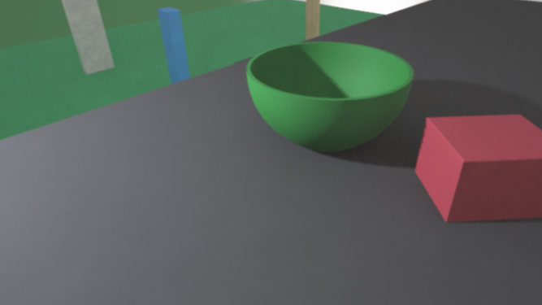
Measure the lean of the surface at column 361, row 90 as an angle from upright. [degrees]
33°
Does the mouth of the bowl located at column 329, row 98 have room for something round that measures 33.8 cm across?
No
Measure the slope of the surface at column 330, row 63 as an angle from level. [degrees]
76°
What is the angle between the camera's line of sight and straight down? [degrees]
56°
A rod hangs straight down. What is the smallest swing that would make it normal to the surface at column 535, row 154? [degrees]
2°
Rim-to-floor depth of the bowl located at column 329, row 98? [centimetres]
7.6 cm
